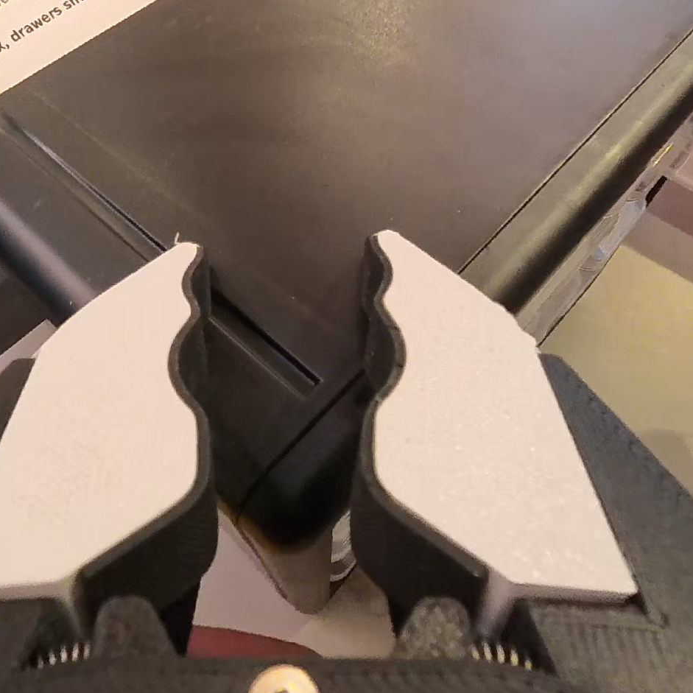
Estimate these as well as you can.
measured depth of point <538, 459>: 8.0 cm
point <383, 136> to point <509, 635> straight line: 13.0 cm
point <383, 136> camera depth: 16.2 cm
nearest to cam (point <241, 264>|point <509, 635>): Point <509, 635>
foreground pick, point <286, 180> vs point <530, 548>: Point <530, 548>
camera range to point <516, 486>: 7.7 cm
